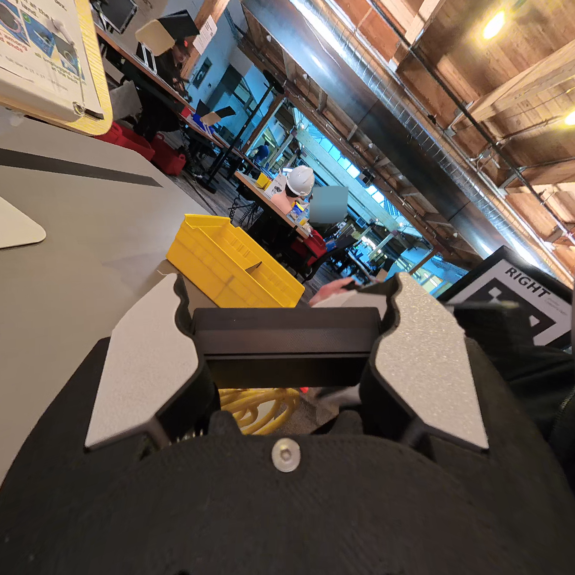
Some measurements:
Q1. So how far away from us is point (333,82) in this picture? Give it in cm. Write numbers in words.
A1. three hundred seventy-four centimetres

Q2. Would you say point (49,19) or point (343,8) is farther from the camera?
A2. point (343,8)

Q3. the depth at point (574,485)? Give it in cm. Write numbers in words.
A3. twenty-three centimetres

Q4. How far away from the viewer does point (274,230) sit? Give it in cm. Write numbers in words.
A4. two hundred thirty-seven centimetres

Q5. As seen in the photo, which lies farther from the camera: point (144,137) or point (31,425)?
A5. point (144,137)

